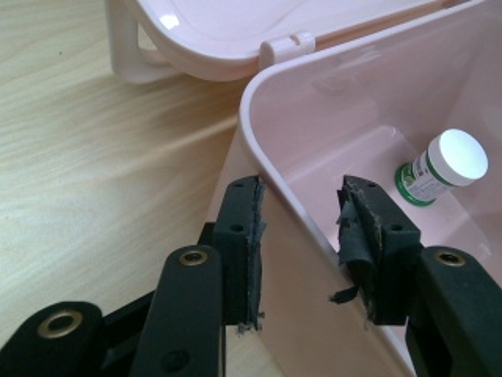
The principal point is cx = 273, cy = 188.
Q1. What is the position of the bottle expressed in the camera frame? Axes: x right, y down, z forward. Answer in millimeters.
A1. (119, -15, 228)

